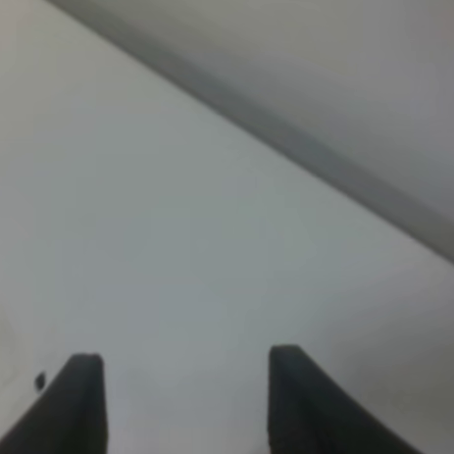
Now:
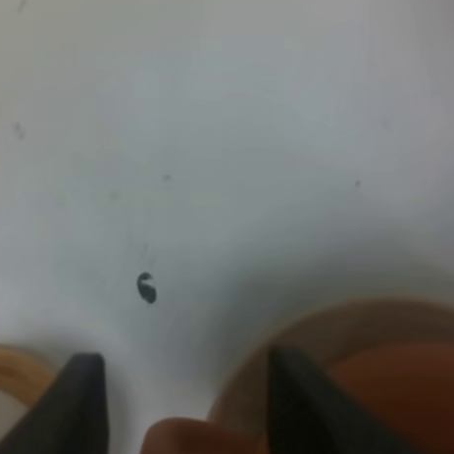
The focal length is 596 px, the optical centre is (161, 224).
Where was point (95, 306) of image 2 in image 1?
out of view
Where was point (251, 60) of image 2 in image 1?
[205, 325]
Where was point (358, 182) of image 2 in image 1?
hidden
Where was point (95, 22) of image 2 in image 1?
[117, 303]
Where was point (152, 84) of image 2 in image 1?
[149, 339]
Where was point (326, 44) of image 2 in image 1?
[246, 317]
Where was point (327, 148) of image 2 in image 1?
[250, 377]
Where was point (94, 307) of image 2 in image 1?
out of view
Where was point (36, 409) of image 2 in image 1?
on the gripper
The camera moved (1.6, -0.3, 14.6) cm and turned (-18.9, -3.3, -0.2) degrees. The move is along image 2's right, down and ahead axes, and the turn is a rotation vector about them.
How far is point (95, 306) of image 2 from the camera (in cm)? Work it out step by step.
Same point in image 1: out of view, so can't triangulate
Estimated depth ≈ 18.2 cm
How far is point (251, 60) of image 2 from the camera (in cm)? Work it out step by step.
Same point in image 1: (205, 325)
Lens distortion: small
Without the rotation = (205, 325) rotated by (18.9, 3.3, 0.2) degrees = (240, 127)
Shift in y = 127 - 60 = 67 px
Pixels from centre = 127 - 224 = -97 px
Depth = (focal length * move down - pixels from centre * move ahead) / shift = (596 * (-0.3) - (-97) * 14.6) / 67 = (-178.8 - (-1416.2)) / 67 = 1237.4 / 67 = 18.5 cm
